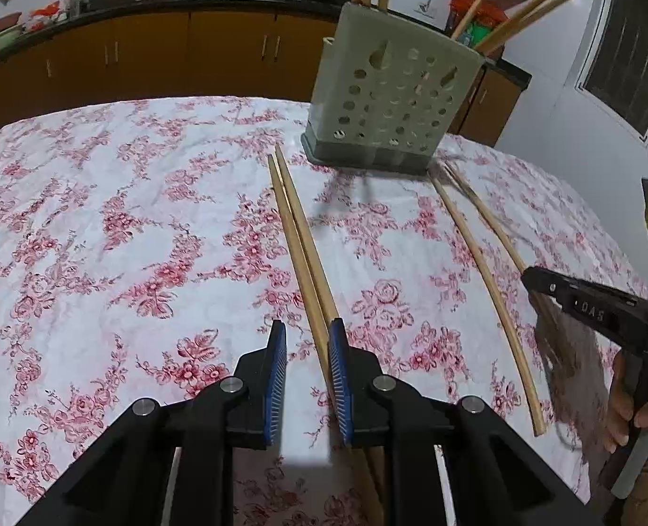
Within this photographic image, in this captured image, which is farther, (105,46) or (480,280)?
(105,46)

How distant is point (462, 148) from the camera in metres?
0.39

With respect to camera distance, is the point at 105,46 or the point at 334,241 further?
the point at 105,46

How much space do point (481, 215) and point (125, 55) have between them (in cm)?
149.0

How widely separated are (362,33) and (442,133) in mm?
132

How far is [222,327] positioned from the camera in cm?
13.5

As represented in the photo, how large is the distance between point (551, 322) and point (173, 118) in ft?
1.38

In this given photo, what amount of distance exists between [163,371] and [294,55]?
1385 mm

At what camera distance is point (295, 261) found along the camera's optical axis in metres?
0.17

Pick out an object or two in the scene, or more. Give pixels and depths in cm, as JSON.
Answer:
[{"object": "grey perforated utensil holder", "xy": [392, 105], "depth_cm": 21.3}]

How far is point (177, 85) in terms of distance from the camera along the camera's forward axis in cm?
104.9

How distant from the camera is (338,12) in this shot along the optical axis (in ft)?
3.06

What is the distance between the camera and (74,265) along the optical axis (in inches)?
5.02

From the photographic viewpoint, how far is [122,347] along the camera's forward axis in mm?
112

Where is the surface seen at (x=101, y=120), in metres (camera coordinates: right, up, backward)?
(-0.253, 0.163, -0.231)

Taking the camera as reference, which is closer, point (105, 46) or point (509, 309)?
point (509, 309)

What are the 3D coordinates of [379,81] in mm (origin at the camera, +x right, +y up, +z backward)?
(45, 141, -194)

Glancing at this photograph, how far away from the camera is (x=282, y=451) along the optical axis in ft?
0.34
